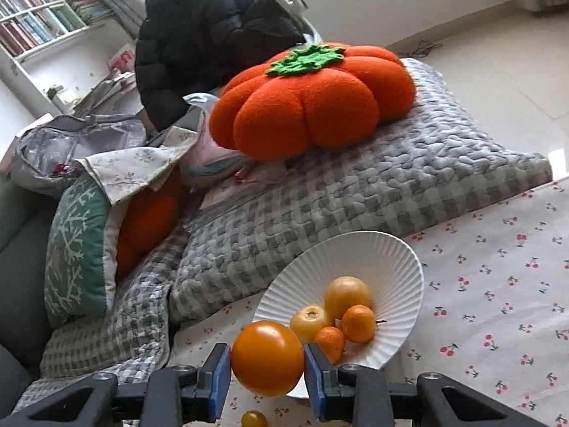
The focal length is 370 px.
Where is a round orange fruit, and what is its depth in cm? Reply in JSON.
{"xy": [268, 358], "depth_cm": 13.3}
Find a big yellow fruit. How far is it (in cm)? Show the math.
Pixel: (347, 291)
Edge pixels: (324, 303), (367, 287)
Size in pixels = √((367 − 324)² + (303 − 287)²) = 46 px
Real size ≈ 4.9 cm
Depth = focal length × real size ÷ size in pixels = 370 × 4.9 ÷ 46 = 39.4 cm
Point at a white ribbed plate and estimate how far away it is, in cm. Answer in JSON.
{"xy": [382, 260], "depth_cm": 39.4}
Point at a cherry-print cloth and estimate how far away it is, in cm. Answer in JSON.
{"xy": [541, 312], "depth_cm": 26.9}
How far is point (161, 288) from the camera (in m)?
0.62
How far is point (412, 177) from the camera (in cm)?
41.8
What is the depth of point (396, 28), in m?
1.80
